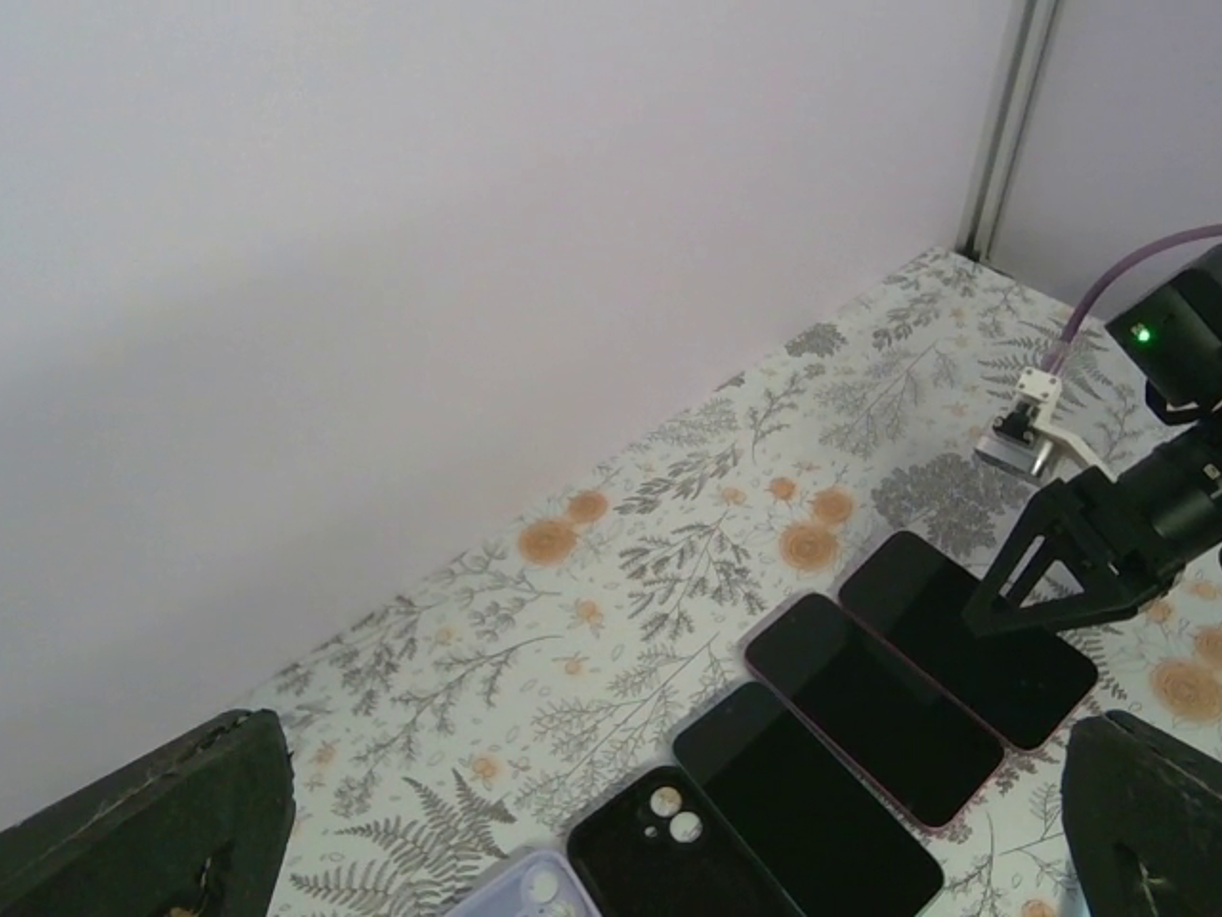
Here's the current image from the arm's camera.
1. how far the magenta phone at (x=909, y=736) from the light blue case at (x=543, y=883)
I'd say 21.4 cm.
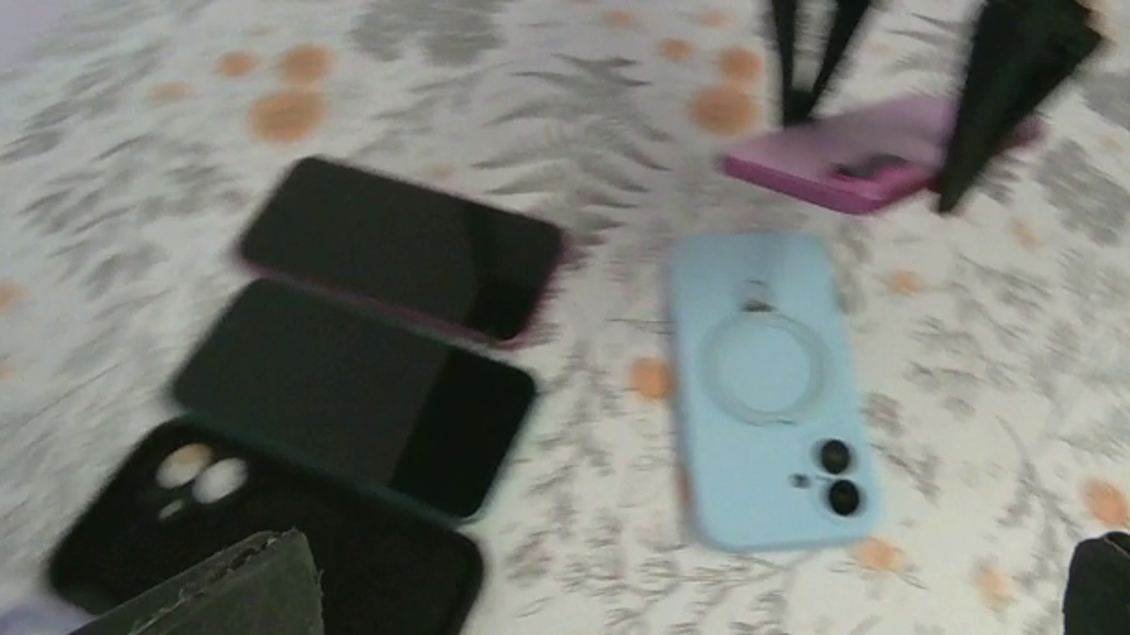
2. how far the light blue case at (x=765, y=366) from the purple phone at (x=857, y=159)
I'd say 10.8 cm.
